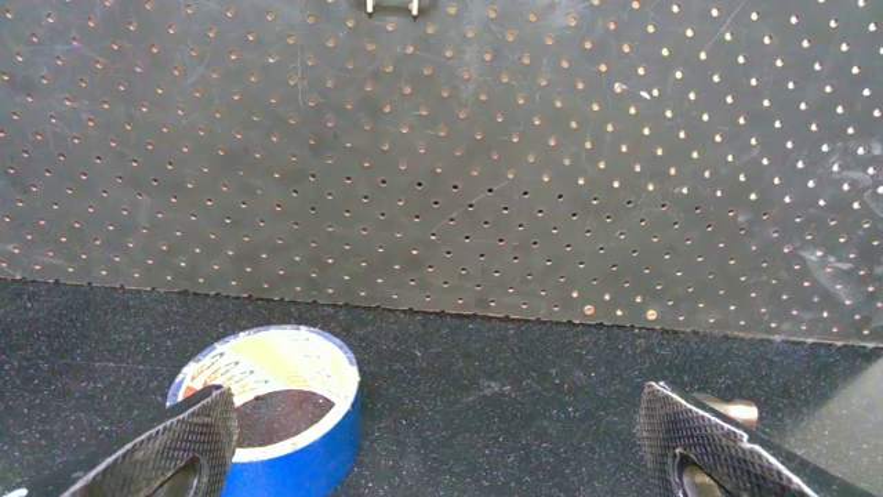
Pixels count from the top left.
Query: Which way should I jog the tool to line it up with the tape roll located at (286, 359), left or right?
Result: Left.
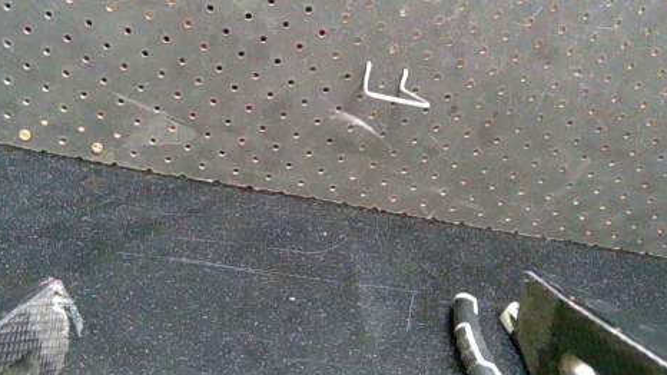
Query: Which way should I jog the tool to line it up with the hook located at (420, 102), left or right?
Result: Right.
